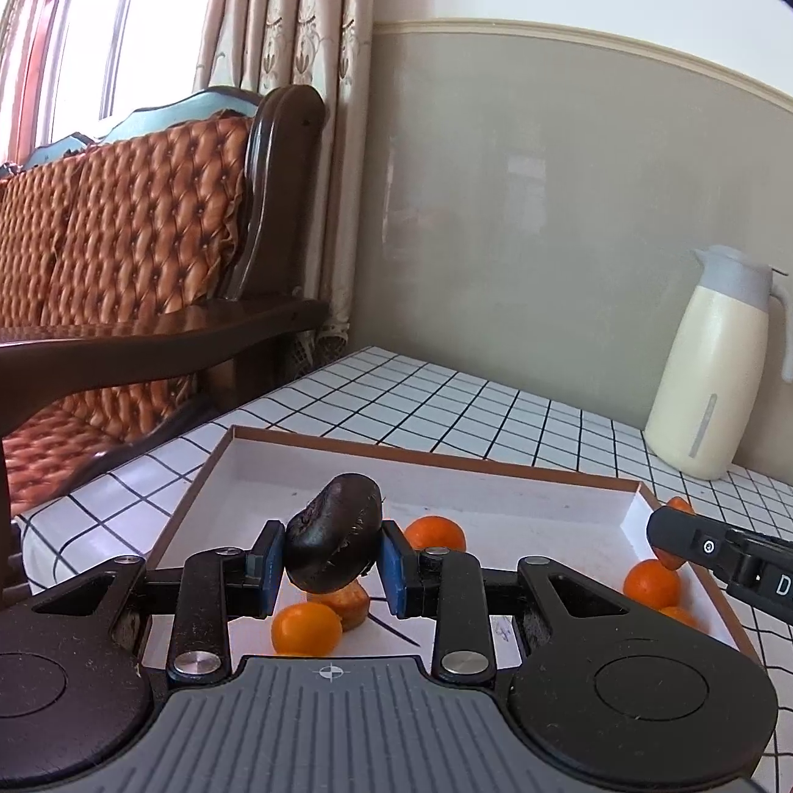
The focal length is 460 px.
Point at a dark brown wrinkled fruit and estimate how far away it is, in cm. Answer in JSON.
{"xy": [333, 538], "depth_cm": 13.1}
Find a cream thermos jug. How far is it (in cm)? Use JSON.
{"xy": [713, 373], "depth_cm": 37.5}
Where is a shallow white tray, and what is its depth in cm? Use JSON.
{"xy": [587, 521], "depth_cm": 31.9}
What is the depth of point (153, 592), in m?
0.089
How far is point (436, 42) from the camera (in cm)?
51.1
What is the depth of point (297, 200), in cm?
61.7
